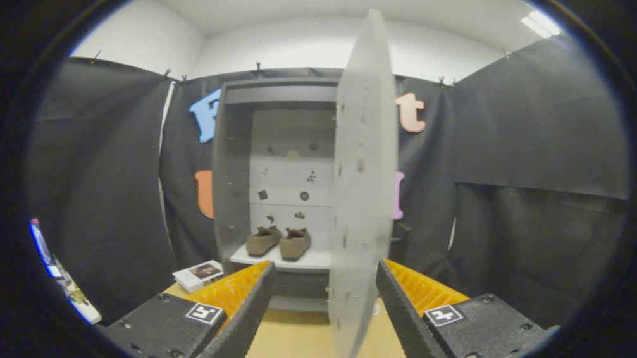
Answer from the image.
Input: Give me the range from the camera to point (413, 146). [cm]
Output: 102 cm.
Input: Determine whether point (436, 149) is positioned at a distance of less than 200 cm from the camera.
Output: Yes.
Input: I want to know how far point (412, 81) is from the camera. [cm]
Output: 105 cm.
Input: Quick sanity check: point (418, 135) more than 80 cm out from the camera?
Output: Yes.
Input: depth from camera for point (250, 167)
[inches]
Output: 33 in.
